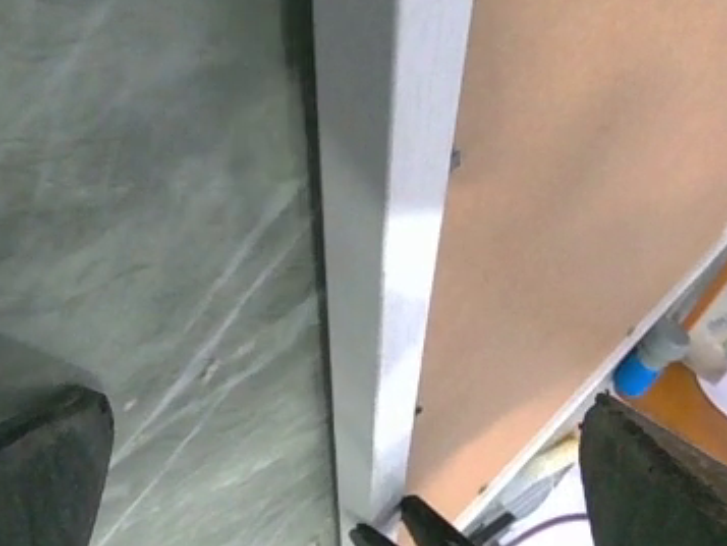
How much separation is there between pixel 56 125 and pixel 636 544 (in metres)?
0.091

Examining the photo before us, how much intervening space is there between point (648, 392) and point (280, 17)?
2.170 ft

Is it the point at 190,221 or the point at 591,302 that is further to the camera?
the point at 591,302

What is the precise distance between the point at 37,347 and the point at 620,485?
0.286ft

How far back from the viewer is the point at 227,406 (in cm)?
19.5

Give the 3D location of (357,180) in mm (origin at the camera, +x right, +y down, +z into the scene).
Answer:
(-1, -16, 151)

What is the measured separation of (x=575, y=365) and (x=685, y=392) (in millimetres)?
304

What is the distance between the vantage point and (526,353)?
38.0cm

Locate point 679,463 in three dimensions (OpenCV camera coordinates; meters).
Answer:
(0.039, 0.023, 0.106)

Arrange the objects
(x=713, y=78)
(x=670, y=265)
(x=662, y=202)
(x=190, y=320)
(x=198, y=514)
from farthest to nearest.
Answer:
(x=670, y=265)
(x=662, y=202)
(x=713, y=78)
(x=198, y=514)
(x=190, y=320)

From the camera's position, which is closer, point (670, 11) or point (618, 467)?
point (618, 467)

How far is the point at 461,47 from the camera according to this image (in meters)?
0.136

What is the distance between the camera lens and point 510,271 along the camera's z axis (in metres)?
0.284

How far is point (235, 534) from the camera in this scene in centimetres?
25.8

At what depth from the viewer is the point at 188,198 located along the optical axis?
0.443 feet

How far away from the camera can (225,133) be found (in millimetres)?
131

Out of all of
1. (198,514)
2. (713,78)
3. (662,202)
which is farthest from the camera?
(662,202)

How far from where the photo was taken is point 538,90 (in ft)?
0.671

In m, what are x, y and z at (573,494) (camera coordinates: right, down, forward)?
(0.234, 0.246, 0.968)

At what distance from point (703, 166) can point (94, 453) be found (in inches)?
12.65

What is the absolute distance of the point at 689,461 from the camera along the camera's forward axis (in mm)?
108

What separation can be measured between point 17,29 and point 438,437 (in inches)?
11.32
